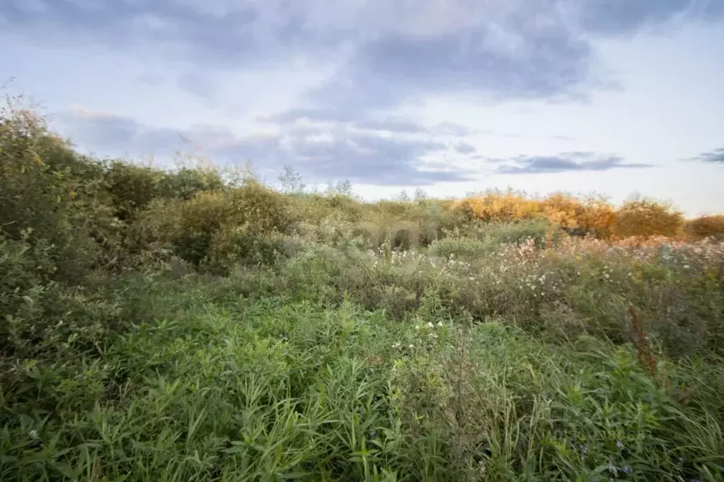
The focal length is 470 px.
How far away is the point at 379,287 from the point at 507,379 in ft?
8.64

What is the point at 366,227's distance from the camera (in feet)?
35.0

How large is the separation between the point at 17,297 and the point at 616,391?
373cm

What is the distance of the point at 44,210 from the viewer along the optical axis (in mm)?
3525

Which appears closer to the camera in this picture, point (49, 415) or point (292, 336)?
point (49, 415)

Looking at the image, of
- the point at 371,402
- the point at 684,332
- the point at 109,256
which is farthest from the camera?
the point at 109,256

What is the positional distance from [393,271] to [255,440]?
3942 millimetres

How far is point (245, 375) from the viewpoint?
10.2ft

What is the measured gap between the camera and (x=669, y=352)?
3.89 m

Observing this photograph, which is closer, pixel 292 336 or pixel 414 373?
pixel 414 373

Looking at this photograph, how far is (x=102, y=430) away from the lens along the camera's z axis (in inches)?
94.7

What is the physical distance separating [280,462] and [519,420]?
1.36 meters

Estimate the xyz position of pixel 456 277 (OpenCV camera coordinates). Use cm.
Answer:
(123, 47, 604)

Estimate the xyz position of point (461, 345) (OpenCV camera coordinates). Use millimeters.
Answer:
(647, 682, 3045)

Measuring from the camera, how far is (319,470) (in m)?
2.64

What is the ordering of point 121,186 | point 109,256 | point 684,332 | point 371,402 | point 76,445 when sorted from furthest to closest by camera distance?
1. point 121,186
2. point 109,256
3. point 684,332
4. point 371,402
5. point 76,445

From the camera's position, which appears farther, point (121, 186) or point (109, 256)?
point (121, 186)

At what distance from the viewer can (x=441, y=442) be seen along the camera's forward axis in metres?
2.59

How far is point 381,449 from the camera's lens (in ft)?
9.19

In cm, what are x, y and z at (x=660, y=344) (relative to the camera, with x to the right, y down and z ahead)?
(232, 81, 362)

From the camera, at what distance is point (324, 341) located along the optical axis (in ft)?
12.8

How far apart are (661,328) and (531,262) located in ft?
8.55

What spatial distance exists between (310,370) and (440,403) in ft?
3.83
